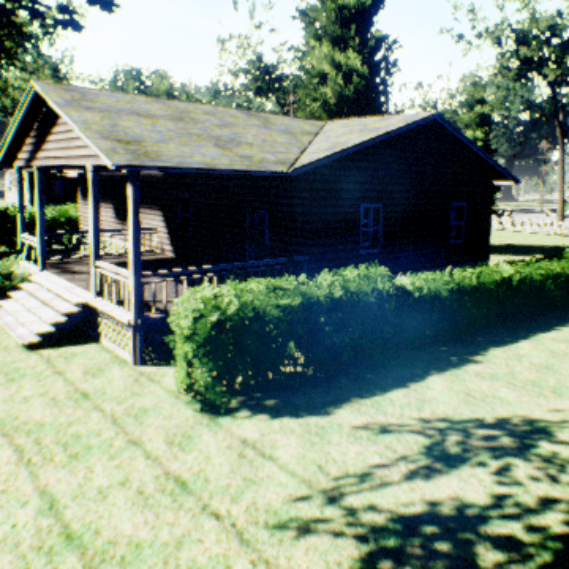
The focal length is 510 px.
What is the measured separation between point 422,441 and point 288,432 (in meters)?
2.28

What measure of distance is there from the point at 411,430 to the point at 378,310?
133 inches

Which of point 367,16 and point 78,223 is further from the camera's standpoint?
point 78,223

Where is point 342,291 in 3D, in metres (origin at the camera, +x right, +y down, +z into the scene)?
(1.32, 0.13, 11.15)

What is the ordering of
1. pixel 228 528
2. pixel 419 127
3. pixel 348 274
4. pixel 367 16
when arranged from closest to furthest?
pixel 228 528 → pixel 348 274 → pixel 419 127 → pixel 367 16

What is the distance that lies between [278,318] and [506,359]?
6.07 m

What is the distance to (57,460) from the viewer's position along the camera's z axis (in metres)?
8.50

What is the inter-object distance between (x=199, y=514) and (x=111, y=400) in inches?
165

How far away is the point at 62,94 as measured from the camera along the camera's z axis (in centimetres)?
1405

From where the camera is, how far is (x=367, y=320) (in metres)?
11.5

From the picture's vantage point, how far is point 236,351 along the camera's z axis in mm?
9755

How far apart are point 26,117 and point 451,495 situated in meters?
15.6

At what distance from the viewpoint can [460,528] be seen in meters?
6.41

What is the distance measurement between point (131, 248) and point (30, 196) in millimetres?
51253

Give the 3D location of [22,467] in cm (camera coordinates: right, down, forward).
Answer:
(-371, 260, 838)

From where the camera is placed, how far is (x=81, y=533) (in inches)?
269

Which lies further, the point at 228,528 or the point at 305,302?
the point at 305,302

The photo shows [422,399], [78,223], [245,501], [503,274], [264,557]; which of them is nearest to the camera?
[264,557]

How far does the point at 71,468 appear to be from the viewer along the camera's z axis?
27.1 ft

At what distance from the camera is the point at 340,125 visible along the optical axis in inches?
738

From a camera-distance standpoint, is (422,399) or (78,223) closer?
(422,399)

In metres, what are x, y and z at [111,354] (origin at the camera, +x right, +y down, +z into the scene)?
(-4.01, 1.60, 13.13)

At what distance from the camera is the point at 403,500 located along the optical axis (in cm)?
704
